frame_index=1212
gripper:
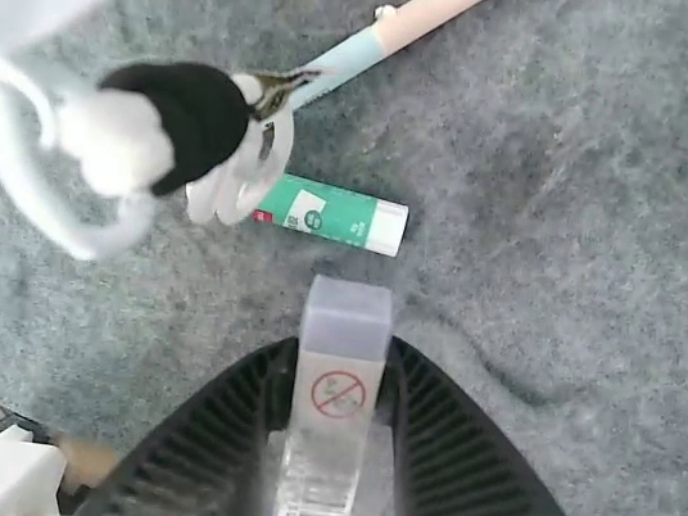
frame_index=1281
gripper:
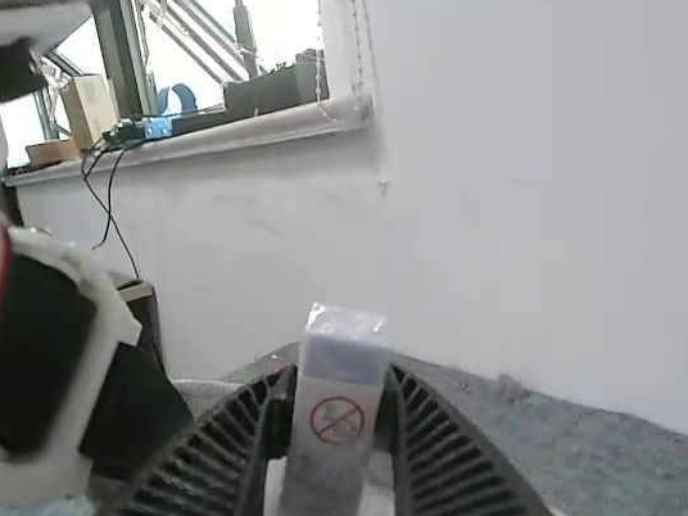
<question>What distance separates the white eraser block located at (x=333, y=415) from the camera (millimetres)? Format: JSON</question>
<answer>{"estimate_mm": 114}</answer>
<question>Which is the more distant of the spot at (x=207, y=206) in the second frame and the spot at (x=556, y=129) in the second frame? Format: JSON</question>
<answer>{"estimate": "spot at (x=207, y=206) in the second frame"}</answer>
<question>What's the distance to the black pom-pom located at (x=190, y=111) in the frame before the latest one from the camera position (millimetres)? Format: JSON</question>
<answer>{"estimate_mm": 120}</answer>
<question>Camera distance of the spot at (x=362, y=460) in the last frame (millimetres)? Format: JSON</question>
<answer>{"estimate_mm": 117}</answer>
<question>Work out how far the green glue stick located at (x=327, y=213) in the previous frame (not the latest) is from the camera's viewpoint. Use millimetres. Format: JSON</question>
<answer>{"estimate_mm": 215}</answer>
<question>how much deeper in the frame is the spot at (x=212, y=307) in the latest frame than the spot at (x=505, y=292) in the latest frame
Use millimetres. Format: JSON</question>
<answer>{"estimate_mm": 491}</answer>
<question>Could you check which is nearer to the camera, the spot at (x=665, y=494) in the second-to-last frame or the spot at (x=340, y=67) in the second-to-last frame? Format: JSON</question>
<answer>{"estimate": "spot at (x=340, y=67) in the second-to-last frame"}</answer>
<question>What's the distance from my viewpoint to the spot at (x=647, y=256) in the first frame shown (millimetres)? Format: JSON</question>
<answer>{"estimate_mm": 220}</answer>
